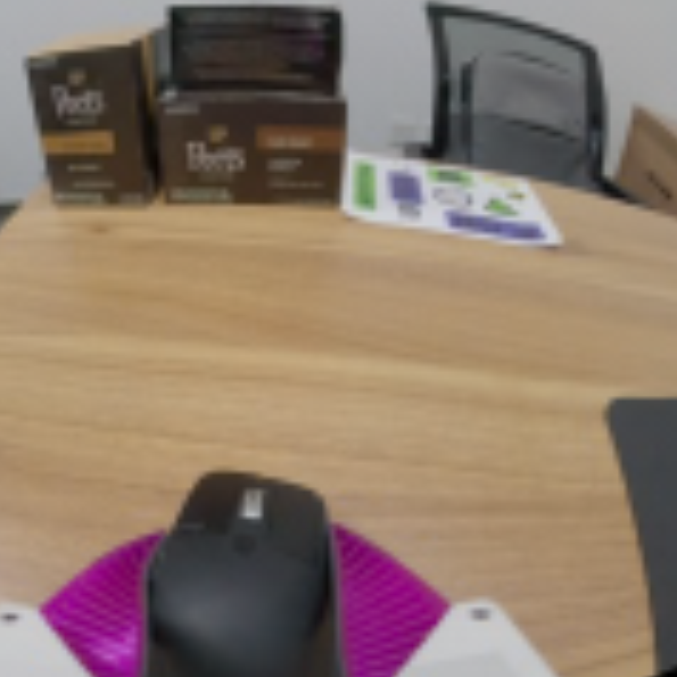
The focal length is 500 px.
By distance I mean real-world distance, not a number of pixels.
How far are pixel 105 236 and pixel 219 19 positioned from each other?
0.193 m

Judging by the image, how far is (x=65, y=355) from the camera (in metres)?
0.265

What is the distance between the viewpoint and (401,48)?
135.8 centimetres

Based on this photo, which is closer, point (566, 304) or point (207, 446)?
point (207, 446)

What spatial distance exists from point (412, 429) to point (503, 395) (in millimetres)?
65

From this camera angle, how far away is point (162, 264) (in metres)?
0.337

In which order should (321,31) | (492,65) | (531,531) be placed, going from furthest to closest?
(492,65) > (321,31) > (531,531)

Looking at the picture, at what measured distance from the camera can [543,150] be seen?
826 millimetres

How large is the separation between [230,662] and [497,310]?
0.290 metres

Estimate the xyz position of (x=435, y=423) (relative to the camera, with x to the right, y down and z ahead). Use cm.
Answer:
(5.3, 4.5, 26.1)

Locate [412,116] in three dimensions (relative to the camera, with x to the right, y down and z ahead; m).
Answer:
(0.264, -0.723, 1.513)

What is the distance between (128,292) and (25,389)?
3.87 inches

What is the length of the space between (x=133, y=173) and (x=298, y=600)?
36.1cm

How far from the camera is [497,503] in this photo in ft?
0.753

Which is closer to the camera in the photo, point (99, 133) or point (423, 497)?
point (423, 497)

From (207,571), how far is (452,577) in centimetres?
13.1

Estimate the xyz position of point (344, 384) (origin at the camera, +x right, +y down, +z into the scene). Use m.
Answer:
(0.004, 0.025, 0.275)

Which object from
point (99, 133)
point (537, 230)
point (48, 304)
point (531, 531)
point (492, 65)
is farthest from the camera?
point (492, 65)

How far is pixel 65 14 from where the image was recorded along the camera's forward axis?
3.932ft

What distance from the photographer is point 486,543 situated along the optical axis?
21.3 centimetres

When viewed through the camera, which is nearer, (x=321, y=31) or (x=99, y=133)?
(x=321, y=31)

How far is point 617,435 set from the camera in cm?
26.4

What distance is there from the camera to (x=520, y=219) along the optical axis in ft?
1.433
